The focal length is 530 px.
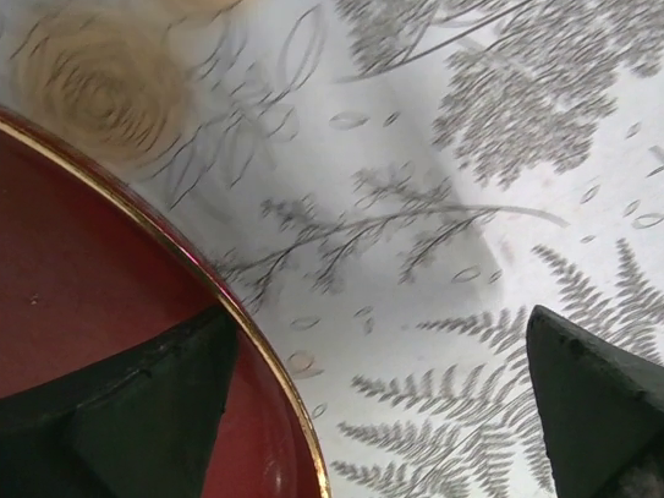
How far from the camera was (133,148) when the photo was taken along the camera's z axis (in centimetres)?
13.8

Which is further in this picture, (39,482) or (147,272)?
(147,272)

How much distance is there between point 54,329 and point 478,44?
5.46 inches

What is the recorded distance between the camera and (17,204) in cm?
14.0

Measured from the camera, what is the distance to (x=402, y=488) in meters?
0.196

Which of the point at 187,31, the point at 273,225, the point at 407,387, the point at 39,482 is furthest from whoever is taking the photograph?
the point at 407,387

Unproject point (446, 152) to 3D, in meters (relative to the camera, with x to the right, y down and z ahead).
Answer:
(0.032, -0.027, 0.142)

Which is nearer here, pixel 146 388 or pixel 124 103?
pixel 146 388

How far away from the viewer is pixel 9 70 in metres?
0.129

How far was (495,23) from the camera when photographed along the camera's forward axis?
0.129 metres

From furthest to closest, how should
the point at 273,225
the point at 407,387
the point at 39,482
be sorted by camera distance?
the point at 407,387
the point at 273,225
the point at 39,482

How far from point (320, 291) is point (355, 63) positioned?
6.5 cm

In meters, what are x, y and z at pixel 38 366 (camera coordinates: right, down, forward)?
(-0.083, 0.034, 0.159)

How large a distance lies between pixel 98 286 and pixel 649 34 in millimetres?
164

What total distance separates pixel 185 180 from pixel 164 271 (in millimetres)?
26

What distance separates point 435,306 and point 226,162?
7.5cm

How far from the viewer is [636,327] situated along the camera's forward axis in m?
0.171

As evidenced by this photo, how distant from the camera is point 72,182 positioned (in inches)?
5.44

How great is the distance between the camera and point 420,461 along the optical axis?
19.0 cm

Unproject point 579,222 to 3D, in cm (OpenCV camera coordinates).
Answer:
(7.5, -0.8, 15.3)

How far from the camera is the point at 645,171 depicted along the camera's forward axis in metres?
0.147

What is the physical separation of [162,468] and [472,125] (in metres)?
0.109

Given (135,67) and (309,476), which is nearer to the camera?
(135,67)
